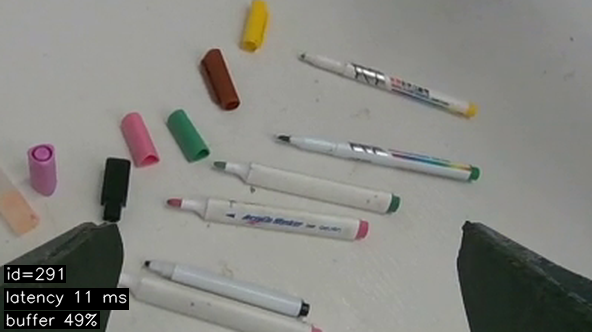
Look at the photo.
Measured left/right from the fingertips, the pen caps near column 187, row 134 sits 2.3 inches left.
